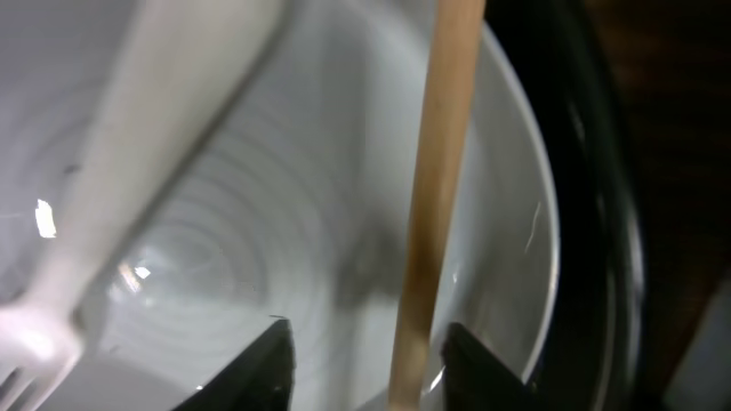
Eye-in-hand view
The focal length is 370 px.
how far sideways is the plate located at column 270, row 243 from the tool tip
Answer in centimetres.
Left 2.6 cm
Up or down in the image to point at the plate?
Up
How far does the hand have to reach forward to get level with the plate, in centimetres?
1.9 cm
